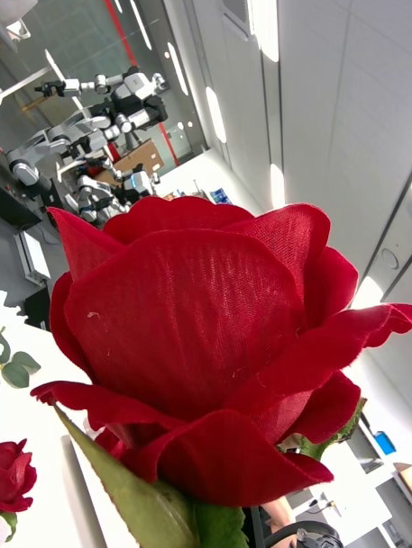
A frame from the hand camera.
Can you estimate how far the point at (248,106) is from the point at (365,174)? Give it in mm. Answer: Around 2321mm.
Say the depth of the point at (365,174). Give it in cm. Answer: Somewhere near 333.3cm.
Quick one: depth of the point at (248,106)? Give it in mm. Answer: Close to 4934mm.
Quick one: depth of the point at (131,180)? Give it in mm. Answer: Maybe 3847mm.
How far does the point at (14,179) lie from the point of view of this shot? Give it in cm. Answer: Approximately 265.3cm.
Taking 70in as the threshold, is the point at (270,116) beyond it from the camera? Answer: Yes
